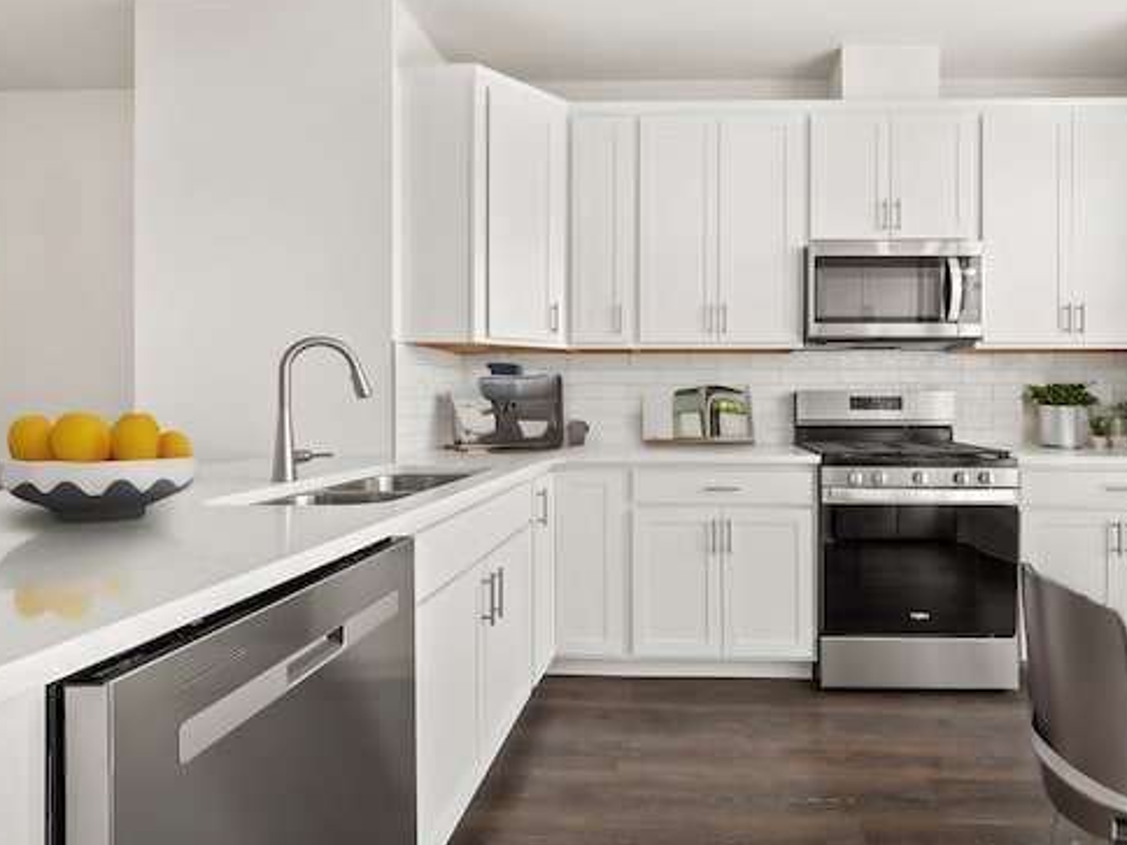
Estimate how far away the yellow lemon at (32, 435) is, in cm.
130.1
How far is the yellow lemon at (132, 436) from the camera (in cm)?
133.8
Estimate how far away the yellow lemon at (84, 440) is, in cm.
129.3
